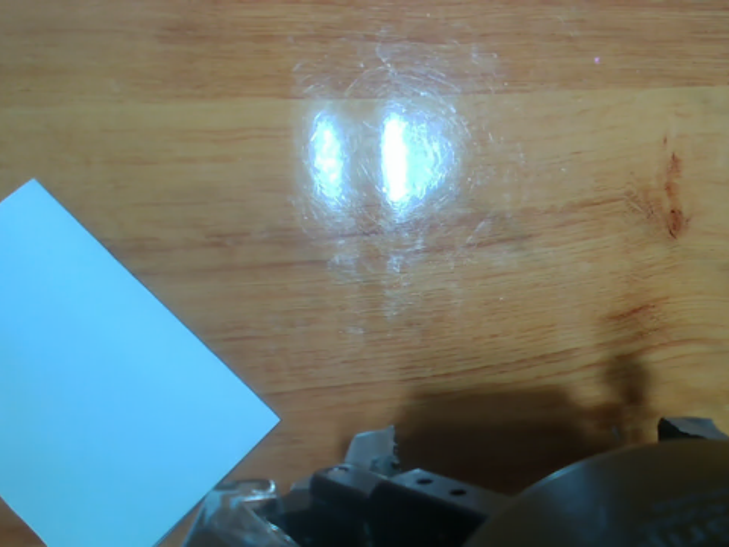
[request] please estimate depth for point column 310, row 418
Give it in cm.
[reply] Looks like 43.1 centimeters.
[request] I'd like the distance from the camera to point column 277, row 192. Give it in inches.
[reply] Close to 17.1 inches.
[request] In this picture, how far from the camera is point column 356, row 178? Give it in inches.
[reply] Maybe 16.9 inches.
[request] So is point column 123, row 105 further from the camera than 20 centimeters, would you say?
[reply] yep
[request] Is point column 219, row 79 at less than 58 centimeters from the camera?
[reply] yep
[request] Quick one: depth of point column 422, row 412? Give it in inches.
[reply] 16.8 inches or so.
